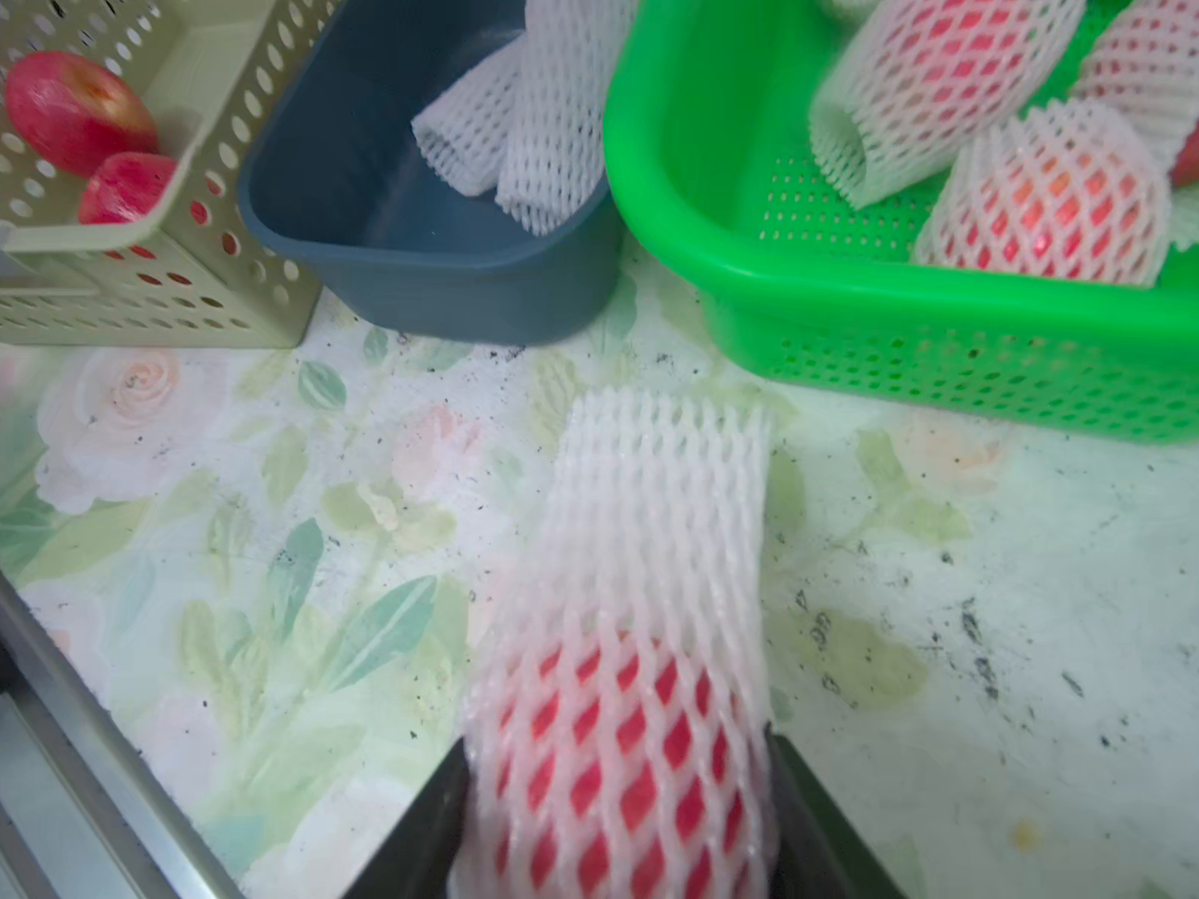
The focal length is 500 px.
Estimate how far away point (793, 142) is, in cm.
26.2
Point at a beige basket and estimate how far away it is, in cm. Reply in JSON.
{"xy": [170, 279], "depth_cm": 21.0}
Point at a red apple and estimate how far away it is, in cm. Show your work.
Location: (80, 117)
Edges: (37, 152), (117, 77)
Apparent size = √((117 − 37)² + (152 − 77)²) = 110 px
Physical size ≈ 5.9 cm
Distance from the camera = focal length × physical size ÷ apparent size = 500 × 5.9 ÷ 110 = 26.8 cm
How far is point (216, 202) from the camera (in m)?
0.206
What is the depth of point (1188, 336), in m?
0.107
